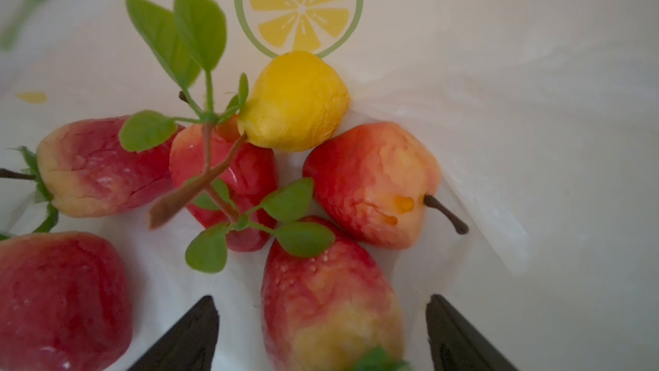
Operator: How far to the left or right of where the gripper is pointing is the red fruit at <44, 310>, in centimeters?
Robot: 11.8cm to the left.
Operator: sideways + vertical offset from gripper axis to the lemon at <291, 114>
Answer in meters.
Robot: 0.012m to the left, 0.052m up.
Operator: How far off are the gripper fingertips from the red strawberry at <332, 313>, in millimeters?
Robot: 6mm.
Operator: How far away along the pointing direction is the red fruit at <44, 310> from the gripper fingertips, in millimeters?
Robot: 12mm.
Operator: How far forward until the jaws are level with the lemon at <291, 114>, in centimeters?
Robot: 5.7cm.
